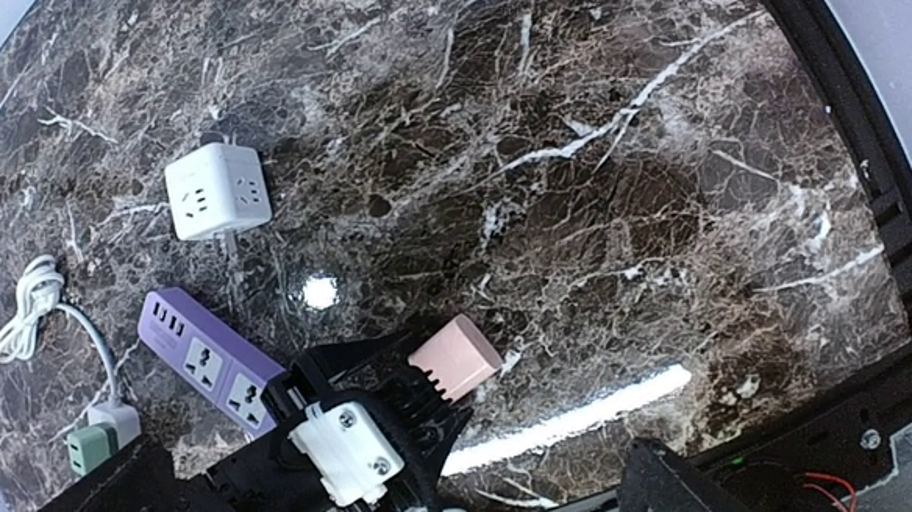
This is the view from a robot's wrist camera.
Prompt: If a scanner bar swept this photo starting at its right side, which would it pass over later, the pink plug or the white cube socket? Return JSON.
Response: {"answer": "the white cube socket"}

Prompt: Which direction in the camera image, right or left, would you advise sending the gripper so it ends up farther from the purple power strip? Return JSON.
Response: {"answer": "right"}

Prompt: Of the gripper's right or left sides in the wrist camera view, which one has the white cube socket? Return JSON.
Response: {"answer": "left"}

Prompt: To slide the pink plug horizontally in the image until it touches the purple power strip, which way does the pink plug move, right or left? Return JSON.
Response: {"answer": "left"}

